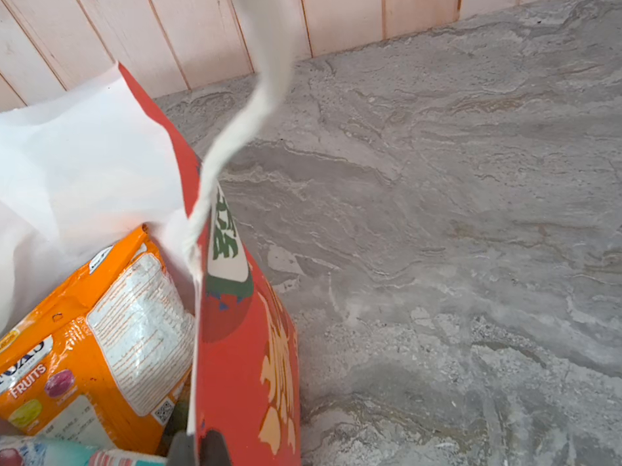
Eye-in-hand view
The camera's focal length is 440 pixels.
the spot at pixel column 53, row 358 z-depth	20.9cm
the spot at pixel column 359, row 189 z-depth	40.0cm
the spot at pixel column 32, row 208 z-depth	18.9cm
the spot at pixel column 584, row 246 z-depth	35.7cm
